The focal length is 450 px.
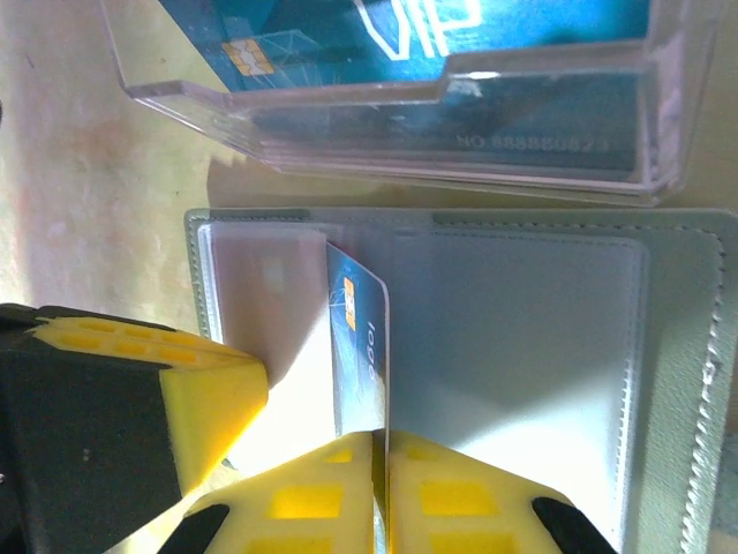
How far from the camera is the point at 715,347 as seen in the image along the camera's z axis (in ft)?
0.250

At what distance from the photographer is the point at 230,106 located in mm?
86

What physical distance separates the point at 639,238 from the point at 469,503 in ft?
0.190

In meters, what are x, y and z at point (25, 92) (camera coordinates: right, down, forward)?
(-0.187, -0.100, 0.240)

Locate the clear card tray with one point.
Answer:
(461, 127)

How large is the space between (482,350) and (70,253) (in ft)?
0.812

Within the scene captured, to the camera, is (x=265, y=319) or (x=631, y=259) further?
(x=265, y=319)

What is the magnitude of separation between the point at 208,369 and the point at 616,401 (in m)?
0.100

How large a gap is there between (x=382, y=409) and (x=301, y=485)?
3.0 cm

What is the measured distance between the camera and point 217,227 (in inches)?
6.17

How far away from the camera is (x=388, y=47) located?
76mm

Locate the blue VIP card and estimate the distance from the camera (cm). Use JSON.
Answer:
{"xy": [360, 335], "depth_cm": 10.6}

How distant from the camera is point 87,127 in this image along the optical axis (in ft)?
0.682

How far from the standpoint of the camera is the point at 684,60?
0.247 ft

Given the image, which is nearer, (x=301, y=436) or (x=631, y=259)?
(x=631, y=259)

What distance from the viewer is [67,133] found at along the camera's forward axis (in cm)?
22.1

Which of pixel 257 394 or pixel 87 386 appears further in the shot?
pixel 257 394

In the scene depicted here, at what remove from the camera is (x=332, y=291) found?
0.409 feet

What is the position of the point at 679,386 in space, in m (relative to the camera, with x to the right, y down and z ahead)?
(0.056, 0.020, 0.080)
